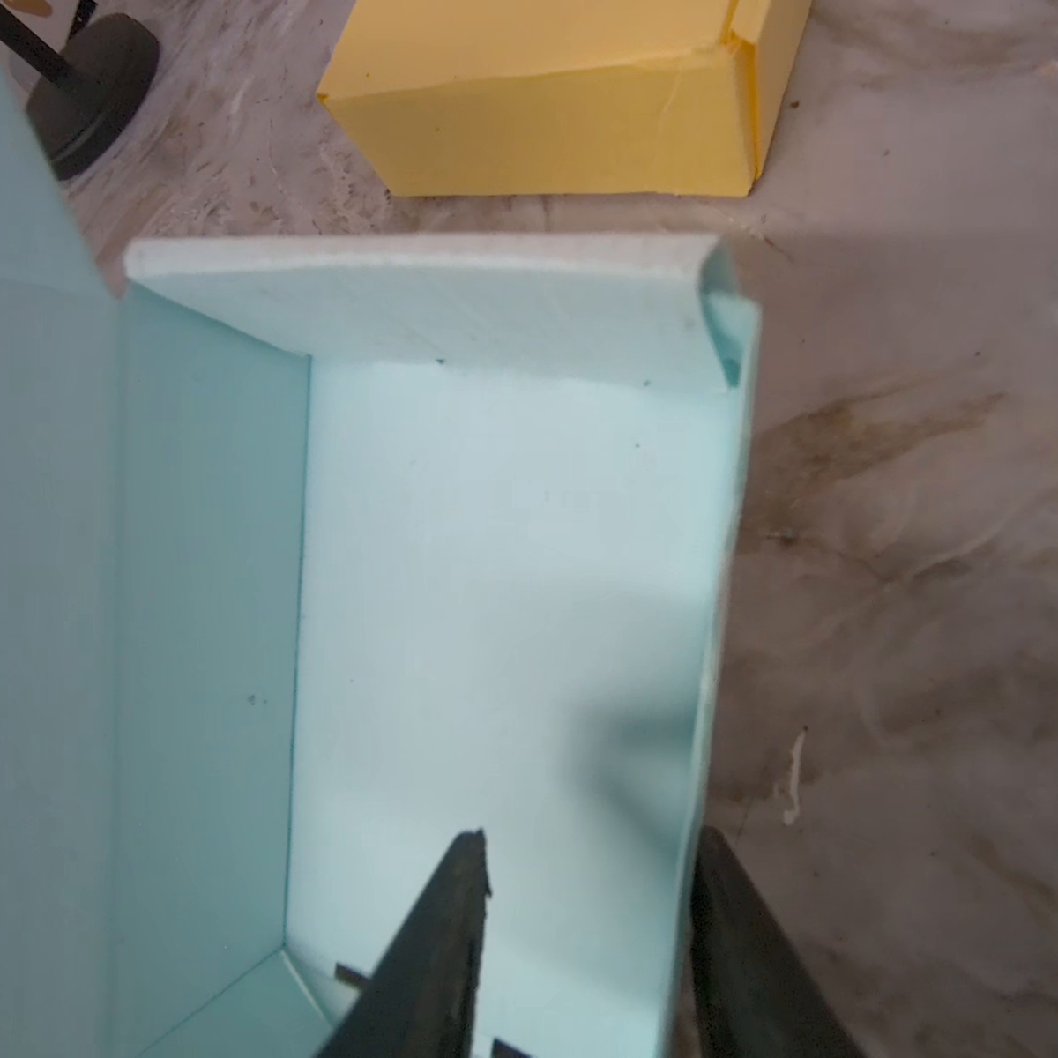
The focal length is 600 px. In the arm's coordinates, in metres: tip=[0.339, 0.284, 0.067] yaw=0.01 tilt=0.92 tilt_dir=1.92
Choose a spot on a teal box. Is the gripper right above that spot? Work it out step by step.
Teal box: pixel (239, 575)
Where the gripper would land: (646, 840)
Error right in the image ≈ -0.082 m
Error up in the image ≈ 0.054 m
Image right, in the arm's axes = (cos(yaw), sin(yaw)) = (cos(0.01), sin(0.01)) = (1.000, 0.010)
Image up, in the arm's axes = (-sin(yaw), cos(yaw)) = (-0.010, 1.000)
Move = error right × image right + error up × image up = -0.082 × (1.000, 0.010) + 0.054 × (-0.010, 1.000) = (-0.083, 0.053) m
New position = tip + move = (0.339, 0.284) + (-0.083, 0.053) = (0.256, 0.337) m
Length of the move = √((-0.083)² + 0.053²) = 0.098 m
Lined up (within 0.02 m)? 0.098 ≥ 0.02, so no
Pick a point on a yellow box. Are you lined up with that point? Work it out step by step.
Yellow box: pixel (486, 97)
Where the gripper would land: (646, 840)
Error right in the image ≈ -0.032 m
Error up in the image ≈ 0.192 m
Image right, in the arm's axes = (cos(yaw), sin(yaw)) = (cos(0.01), sin(0.01)) = (1.000, 0.010)
Image up, in the arm's axes = (-sin(yaw), cos(yaw)) = (-0.010, 1.000)
Move = error right × image right + error up × image up = -0.032 × (1.000, 0.010) + 0.192 × (-0.010, 1.000) = (-0.034, 0.192) m
New position = tip + move = (0.339, 0.284) + (-0.034, 0.192) = (0.305, 0.476) m
Length of the move = √((-0.034)² + 0.192²) = 0.195 m
Lined up (within 0.02 m)? 0.195 ≥ 0.02, so no
